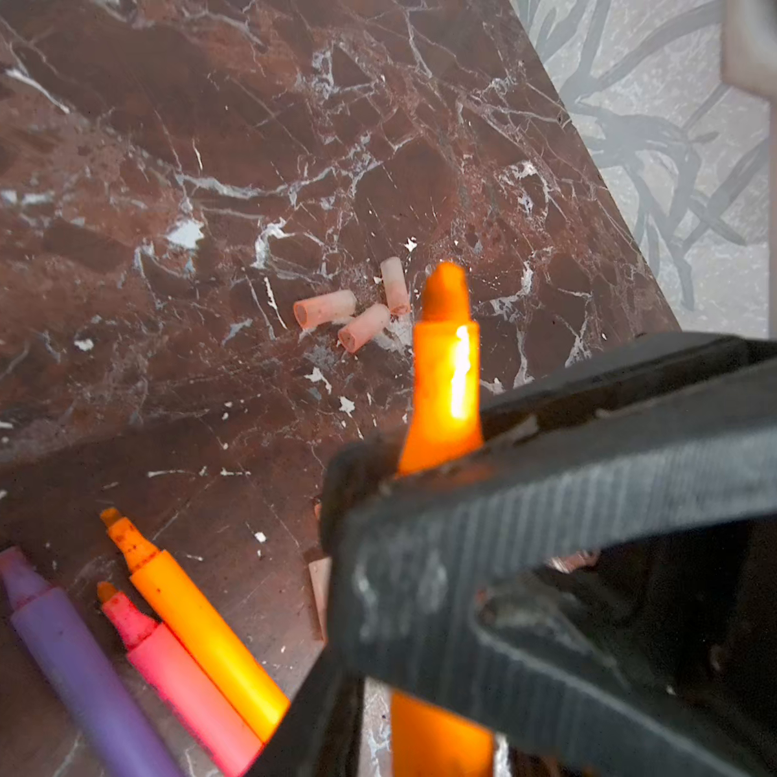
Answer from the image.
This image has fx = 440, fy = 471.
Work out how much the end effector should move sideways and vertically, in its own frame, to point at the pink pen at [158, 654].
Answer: 10.4 centimetres left and 7.2 centimetres down
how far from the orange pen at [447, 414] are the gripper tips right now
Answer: Around 6.1 centimetres
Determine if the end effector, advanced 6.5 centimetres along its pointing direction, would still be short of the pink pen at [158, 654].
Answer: No
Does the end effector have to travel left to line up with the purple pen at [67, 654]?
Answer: Yes
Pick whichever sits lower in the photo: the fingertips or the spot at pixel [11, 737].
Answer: The spot at pixel [11, 737]
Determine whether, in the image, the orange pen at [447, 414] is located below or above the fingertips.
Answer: Above
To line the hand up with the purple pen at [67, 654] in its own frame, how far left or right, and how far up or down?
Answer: 12.7 centimetres left and 5.9 centimetres down
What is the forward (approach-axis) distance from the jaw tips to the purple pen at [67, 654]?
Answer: Around 3.7 centimetres
